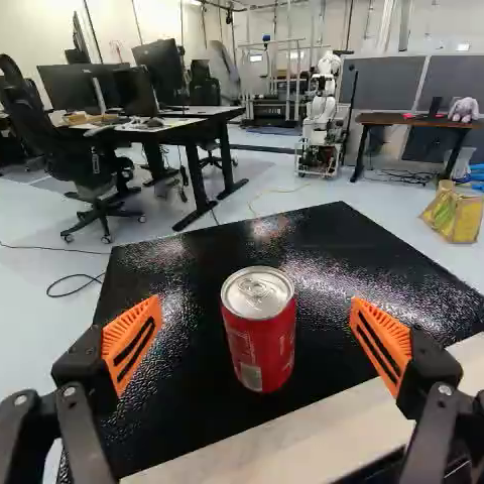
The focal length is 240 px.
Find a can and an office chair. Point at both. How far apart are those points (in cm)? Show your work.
Can: pixel (262, 348), depth ~ 17.5 cm
Office chair: pixel (90, 170), depth ~ 163.2 cm
Offset across the image ~ 129.5 cm
Depth offset = 163.2 - 17.5 = 145.7 cm
Total distance = sqrt(offset across the image**2 + depth offset**2) = sqrt(129.5**2 + 145.7**2) = 194.9 cm
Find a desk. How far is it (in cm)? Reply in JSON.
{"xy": [170, 127], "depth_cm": 165.3}
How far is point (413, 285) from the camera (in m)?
0.316
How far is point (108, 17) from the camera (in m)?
4.386
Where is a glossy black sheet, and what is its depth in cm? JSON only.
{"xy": [196, 404], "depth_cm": 21.2}
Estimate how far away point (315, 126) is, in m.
2.662
